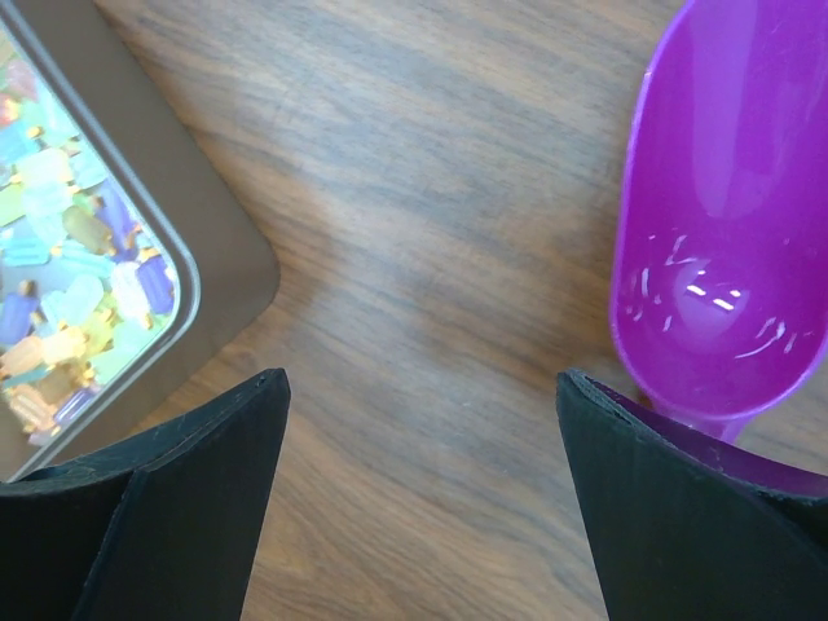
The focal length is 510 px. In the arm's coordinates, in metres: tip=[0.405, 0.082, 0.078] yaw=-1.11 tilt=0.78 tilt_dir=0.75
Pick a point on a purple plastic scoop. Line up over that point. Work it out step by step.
Purple plastic scoop: pixel (719, 303)
Spot straight below the gripper: (464, 340)
Offset right in the picture ≈ 0.089 m
Offset up in the picture ≈ 0.020 m
Picture right, in the arm's axes = (cos(yaw), sin(yaw)) = (cos(-1.11), sin(-1.11)) = (0.445, -0.896)
Picture up, in the arm's axes = (-sin(yaw), cos(yaw)) = (0.896, 0.445)
Move = offset right · picture right + offset up · picture up = 0.089 · (0.445, -0.896) + 0.020 · (0.896, 0.445) = (0.058, -0.071) m
New position = tip + move = (0.405, 0.082) + (0.058, -0.071) = (0.463, 0.011) m
Distance to move = √(0.058² + (-0.071)²) = 0.092 m
Lined up before the move (within 0.02 m)? 0.092 ≥ 0.02, so no
